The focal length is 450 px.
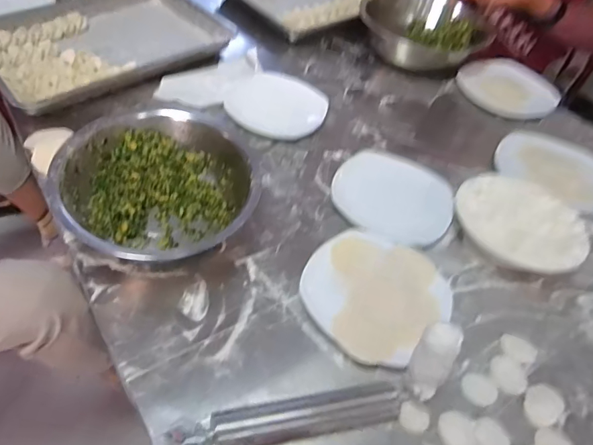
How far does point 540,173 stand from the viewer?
878mm

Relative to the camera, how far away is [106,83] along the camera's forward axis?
0.79m

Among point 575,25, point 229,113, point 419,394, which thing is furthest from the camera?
point 575,25

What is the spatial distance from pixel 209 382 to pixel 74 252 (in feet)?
0.87

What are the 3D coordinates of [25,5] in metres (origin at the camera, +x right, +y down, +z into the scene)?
(-0.624, -0.503, 0.924)

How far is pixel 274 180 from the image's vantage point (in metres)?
0.75

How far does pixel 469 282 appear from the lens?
27.18 inches

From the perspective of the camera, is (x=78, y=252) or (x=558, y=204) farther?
(x=558, y=204)

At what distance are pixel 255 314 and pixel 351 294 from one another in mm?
133

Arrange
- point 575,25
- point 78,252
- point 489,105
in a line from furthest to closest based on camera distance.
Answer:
1. point 575,25
2. point 489,105
3. point 78,252

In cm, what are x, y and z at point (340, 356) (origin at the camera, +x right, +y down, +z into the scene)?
(4.9, 16.2, 56.9)

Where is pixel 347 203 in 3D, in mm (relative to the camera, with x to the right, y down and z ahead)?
(75, -31, 725)

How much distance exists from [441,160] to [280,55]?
1.421 ft

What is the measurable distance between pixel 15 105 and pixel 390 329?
0.71 m

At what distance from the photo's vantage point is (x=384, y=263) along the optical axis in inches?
25.73

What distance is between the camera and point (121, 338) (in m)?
0.53

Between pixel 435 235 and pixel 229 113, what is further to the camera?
pixel 229 113

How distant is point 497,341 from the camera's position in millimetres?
635

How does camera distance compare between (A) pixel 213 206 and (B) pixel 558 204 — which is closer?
(A) pixel 213 206

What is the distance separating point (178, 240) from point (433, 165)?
19.62 inches

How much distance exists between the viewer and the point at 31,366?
1.05 m

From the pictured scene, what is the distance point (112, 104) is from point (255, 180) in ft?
1.25

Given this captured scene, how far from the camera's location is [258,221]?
0.68 m
